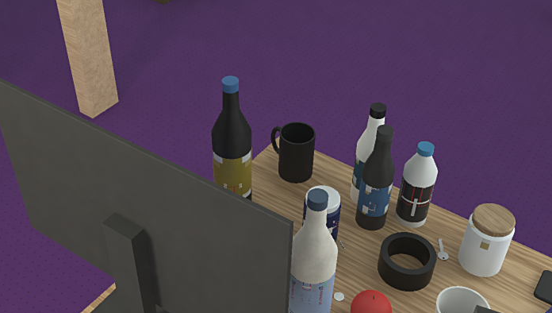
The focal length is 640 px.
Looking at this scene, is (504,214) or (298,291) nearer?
(298,291)

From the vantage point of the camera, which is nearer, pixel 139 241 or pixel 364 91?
pixel 139 241

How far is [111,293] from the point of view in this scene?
1.132 meters

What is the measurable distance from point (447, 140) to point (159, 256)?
1764mm

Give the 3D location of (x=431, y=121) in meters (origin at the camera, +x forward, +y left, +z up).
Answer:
(2.542, -0.613, 0.136)

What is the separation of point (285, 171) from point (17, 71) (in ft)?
6.022

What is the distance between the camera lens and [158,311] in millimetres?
1107

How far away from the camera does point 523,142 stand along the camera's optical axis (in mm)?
2458

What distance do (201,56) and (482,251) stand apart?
1.960 meters

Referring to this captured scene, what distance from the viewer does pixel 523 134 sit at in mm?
2495

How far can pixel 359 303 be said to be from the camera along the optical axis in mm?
1074

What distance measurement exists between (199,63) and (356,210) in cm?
169.9

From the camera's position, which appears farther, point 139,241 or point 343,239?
point 343,239

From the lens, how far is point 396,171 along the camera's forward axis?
2.317 m

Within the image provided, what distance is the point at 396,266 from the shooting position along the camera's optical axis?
1148mm

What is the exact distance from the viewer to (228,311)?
88.2 centimetres

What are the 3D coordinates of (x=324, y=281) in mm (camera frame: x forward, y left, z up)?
(990, -75, -192)
